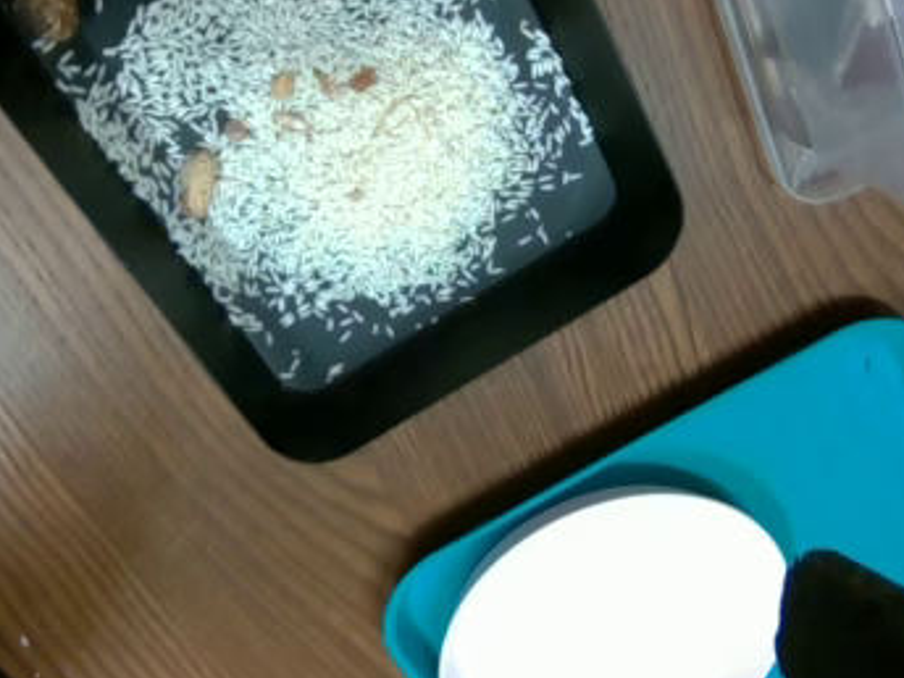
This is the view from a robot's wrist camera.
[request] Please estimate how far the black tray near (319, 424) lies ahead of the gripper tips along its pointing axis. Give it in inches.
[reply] The black tray near (319, 424) is 9.3 in ahead.
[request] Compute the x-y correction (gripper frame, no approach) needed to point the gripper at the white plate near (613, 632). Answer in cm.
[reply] It's 12.4 cm to the right and 29.3 cm down in the gripper's frame.
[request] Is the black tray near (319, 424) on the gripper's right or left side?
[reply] From what I can see, left.
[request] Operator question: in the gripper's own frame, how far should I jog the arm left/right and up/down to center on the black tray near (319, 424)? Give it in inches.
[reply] To line the gripper up with the black tray near (319, 424) in its own frame, it should move 1.0 in to the left and 5.8 in down.
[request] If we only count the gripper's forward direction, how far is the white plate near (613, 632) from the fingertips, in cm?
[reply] 25.3 cm from the fingertips.
